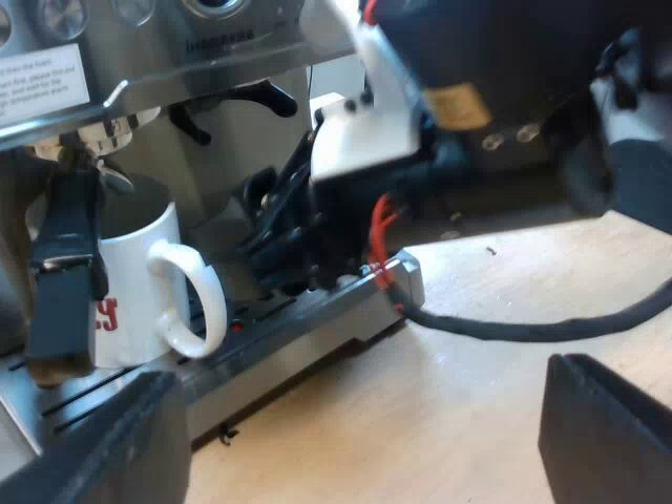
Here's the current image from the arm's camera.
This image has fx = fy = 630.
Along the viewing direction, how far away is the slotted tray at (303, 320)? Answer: Close to 437 millimeters.
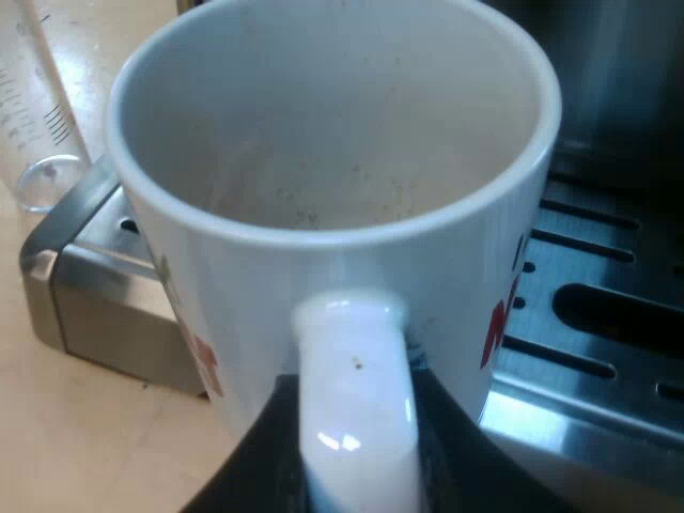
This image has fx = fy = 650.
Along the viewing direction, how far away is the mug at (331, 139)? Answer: Close to 167 millimeters.
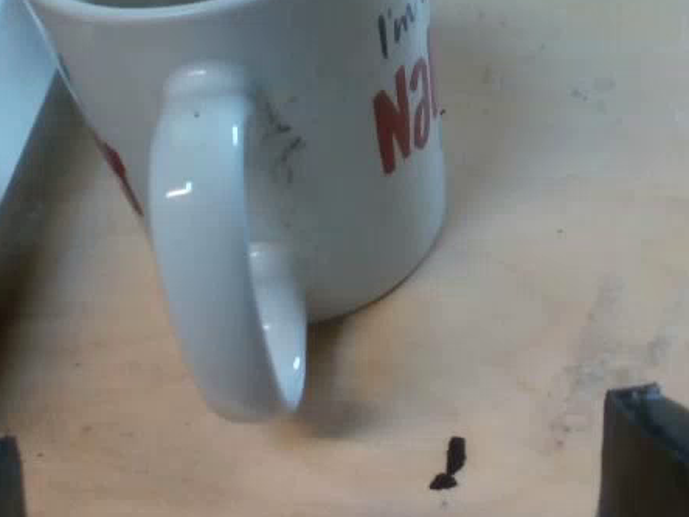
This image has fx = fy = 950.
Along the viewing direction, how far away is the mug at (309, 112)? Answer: Close to 185 millimeters.
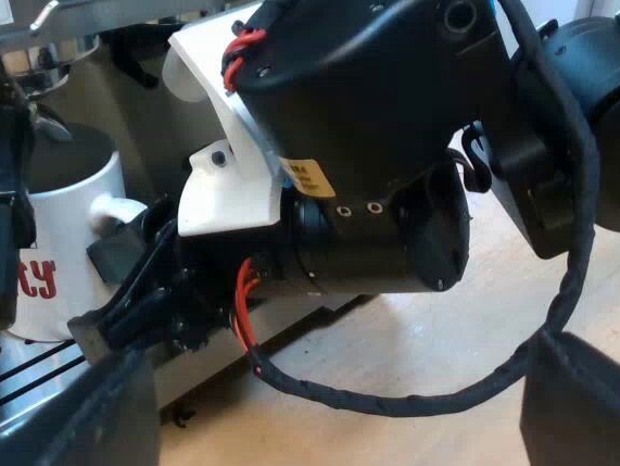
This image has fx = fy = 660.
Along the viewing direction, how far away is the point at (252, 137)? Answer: Close to 232 millimeters.
